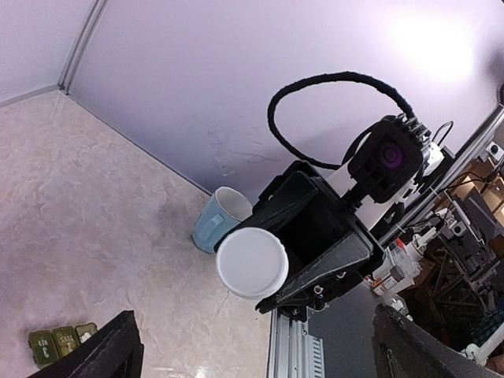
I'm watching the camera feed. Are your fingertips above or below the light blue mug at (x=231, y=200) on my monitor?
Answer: Below
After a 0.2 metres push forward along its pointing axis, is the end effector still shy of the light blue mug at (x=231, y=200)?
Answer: Yes
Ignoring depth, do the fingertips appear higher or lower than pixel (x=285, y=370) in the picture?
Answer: Higher
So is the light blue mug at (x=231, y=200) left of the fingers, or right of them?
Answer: left
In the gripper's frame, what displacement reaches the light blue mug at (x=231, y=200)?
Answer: Left: 0.038 metres, then down: 0.157 metres, then forward: 0.391 metres
